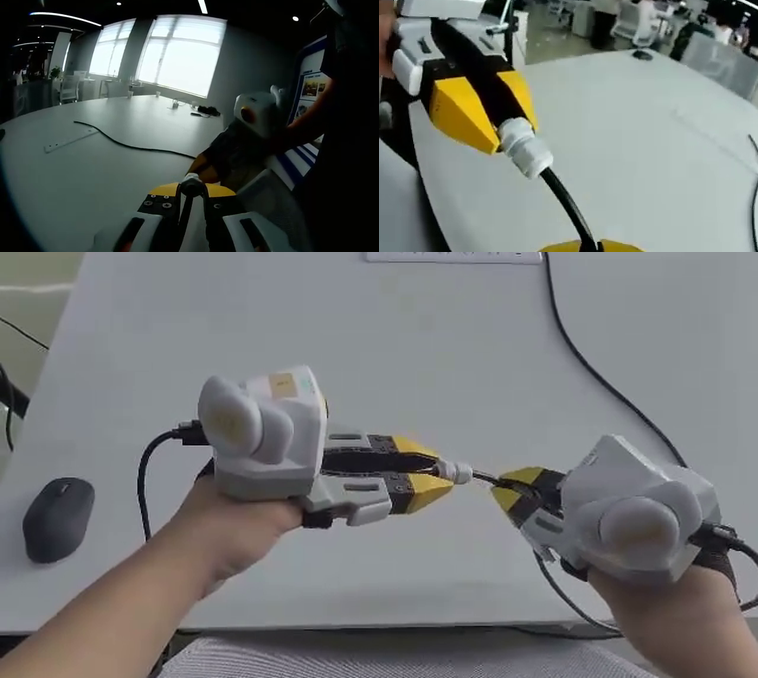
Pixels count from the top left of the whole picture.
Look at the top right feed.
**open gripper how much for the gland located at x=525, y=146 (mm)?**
Approximately 19 millimeters.

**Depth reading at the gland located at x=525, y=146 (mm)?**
Approximately 104 millimeters.

